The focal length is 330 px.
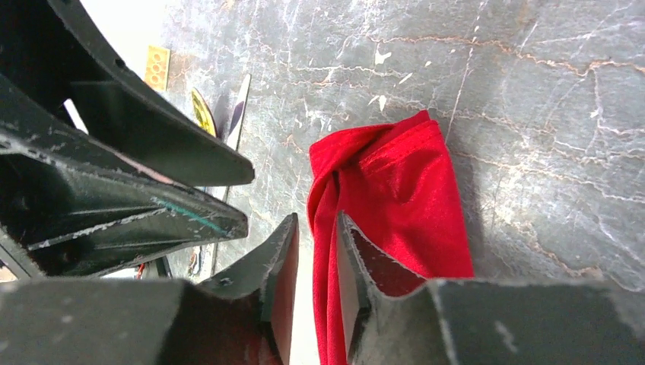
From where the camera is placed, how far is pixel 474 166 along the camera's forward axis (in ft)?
0.450

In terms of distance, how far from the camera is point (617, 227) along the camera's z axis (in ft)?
0.334

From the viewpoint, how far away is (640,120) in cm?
9.9

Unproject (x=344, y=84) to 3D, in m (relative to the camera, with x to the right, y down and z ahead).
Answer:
(0.015, -0.060, 0.200)

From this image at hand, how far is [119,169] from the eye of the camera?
0.118 meters

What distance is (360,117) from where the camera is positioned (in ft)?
0.616

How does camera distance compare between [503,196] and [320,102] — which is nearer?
[503,196]

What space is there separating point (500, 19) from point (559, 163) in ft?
0.208

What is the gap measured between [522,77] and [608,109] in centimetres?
3.0

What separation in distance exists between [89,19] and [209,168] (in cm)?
8.4

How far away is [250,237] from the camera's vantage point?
0.908ft

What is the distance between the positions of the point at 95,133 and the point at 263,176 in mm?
127

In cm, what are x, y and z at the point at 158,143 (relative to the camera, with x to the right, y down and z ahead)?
(-8.1, -2.0, 16.4)

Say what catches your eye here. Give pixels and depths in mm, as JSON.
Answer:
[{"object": "yellow perforated block", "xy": [157, 67], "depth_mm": 487}, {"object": "napkin", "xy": [403, 190], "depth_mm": 147}]

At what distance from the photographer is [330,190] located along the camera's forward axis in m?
0.161

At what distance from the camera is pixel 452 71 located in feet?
0.481

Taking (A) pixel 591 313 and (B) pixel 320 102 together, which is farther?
(B) pixel 320 102

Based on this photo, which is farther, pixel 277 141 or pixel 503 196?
pixel 277 141
